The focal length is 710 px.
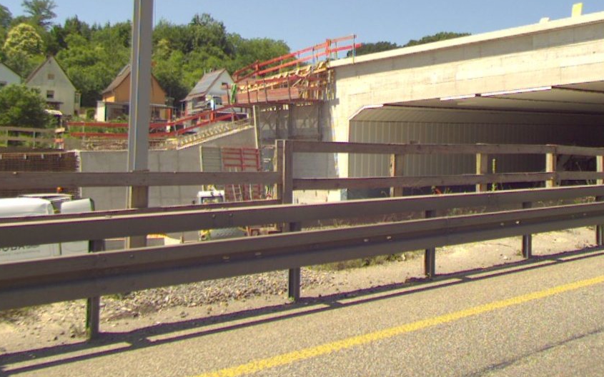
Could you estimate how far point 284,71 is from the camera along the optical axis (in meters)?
39.3

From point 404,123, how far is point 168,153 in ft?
42.5

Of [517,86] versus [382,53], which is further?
[382,53]

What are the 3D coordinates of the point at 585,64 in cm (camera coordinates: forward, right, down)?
(2624, 1058, -447)

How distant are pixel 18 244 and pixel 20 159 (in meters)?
26.9

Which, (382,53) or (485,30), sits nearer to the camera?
(485,30)

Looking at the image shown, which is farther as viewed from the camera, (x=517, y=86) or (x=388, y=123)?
(x=388, y=123)

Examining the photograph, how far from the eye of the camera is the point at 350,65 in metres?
35.8

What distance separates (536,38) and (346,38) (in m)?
10.8

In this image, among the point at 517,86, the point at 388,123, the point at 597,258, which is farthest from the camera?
the point at 388,123

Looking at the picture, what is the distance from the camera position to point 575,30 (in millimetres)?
27422

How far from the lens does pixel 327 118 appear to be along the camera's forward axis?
3719cm

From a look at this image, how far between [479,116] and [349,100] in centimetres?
1018

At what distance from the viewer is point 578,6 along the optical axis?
2989 centimetres

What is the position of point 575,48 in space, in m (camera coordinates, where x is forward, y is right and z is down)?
(27.39, 10.68, -5.28)

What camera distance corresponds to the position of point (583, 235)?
11.2m

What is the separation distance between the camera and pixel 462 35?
30.1 metres

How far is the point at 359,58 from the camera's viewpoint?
1376 inches

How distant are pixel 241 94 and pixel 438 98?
1192cm

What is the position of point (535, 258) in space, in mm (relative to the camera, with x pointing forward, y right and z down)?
(9114, 2978, 840)

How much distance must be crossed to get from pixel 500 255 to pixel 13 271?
36.7ft

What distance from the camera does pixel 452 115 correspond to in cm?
4047

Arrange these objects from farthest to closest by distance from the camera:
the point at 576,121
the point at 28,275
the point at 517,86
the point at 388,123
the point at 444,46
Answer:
the point at 576,121 → the point at 388,123 → the point at 444,46 → the point at 517,86 → the point at 28,275
